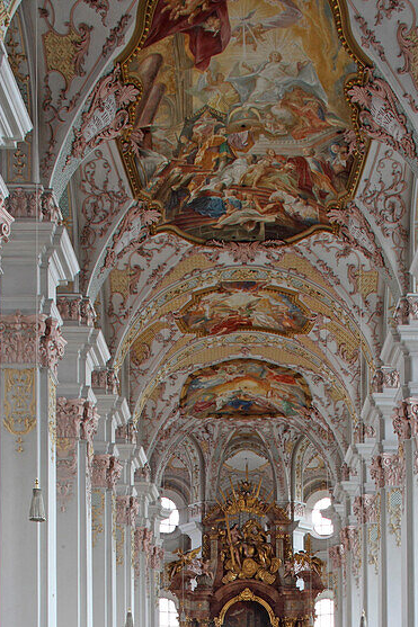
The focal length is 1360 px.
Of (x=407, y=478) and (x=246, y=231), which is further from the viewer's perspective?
(x=246, y=231)

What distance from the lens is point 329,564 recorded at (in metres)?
50.9

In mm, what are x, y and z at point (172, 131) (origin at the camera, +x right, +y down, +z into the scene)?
(-583, -2965, 22149)

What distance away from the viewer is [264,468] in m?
52.8

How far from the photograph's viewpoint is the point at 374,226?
23.4 metres

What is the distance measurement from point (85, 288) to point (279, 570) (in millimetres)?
30468

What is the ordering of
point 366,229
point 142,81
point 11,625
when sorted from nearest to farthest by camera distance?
point 11,625 < point 142,81 < point 366,229

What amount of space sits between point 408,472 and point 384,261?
377 centimetres

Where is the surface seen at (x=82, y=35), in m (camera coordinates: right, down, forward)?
(-1.66, -3.67, 18.04)

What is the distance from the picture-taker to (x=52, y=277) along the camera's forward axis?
18.3 meters

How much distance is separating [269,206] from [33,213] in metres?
8.81

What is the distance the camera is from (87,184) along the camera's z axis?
22772mm

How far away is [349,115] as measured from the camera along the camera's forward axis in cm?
2121

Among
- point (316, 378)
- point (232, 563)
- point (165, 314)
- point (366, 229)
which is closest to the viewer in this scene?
point (366, 229)

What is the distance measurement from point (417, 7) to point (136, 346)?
55.1 feet

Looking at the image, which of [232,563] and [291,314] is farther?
[232,563]

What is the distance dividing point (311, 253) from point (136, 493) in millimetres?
12998

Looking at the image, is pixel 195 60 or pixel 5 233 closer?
pixel 5 233

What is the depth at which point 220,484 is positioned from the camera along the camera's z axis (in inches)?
2076

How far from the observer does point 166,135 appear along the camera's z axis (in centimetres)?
2223

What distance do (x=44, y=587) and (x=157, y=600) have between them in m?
31.2

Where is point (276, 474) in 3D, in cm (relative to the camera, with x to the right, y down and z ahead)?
(262, 624, 5226)

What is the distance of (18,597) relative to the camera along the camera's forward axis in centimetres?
1639
